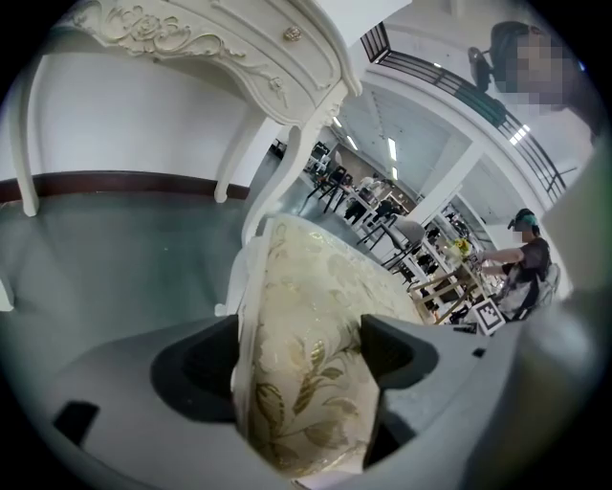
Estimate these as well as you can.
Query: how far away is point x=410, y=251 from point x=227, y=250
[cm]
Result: About 182.9 cm.
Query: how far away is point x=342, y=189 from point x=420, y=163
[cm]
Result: About 339.0 cm.
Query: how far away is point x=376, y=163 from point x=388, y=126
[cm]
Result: About 150.2 cm.
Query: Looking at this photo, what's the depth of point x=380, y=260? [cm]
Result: 196.7 cm from the camera.
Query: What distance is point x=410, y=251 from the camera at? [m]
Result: Point x=410, y=251 sits about 1.492 m away.
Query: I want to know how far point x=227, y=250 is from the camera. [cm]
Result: Close to 56.3 cm.
